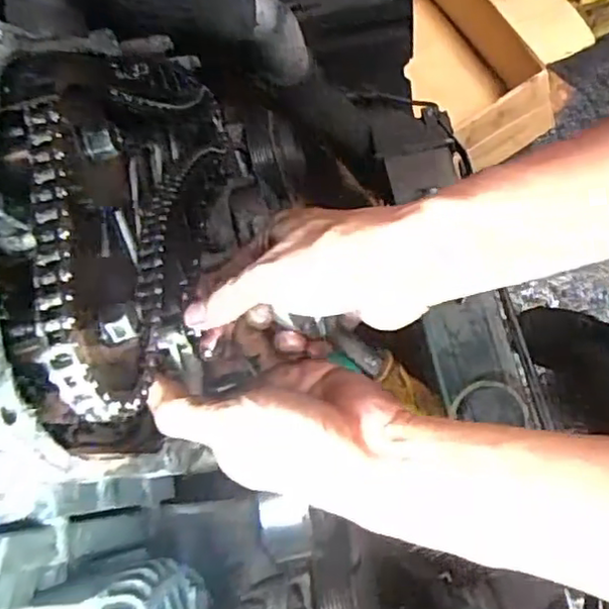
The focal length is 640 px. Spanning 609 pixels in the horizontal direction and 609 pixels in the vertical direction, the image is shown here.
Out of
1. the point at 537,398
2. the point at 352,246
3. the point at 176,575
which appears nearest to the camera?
the point at 352,246

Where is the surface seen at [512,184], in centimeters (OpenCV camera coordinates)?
(10.1, -5.8, 29.4)

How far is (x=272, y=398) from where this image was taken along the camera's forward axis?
342mm

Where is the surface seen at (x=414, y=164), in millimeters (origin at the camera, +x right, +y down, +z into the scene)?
(149, -191, 836)

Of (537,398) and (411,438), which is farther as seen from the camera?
(537,398)

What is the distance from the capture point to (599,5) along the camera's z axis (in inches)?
47.45

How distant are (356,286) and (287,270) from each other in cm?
3.5

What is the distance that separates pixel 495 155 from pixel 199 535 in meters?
0.887

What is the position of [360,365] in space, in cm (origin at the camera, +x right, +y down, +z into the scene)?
(3.8, 3.6, 41.8)

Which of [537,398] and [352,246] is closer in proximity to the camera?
[352,246]

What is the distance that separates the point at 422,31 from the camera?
130.6 cm

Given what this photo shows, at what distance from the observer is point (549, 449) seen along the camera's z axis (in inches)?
11.91

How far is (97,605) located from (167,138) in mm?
329

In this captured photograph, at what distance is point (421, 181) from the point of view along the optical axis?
0.831 meters

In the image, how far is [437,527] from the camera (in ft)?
1.036

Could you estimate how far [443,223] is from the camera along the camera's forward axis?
0.305m

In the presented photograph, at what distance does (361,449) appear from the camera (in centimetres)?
32.8

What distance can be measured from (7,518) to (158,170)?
0.914 feet

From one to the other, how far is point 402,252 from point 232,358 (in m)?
0.142

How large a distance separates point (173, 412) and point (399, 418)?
0.114 metres

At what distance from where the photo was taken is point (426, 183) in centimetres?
83.2

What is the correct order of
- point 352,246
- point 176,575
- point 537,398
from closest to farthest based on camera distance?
point 352,246
point 176,575
point 537,398
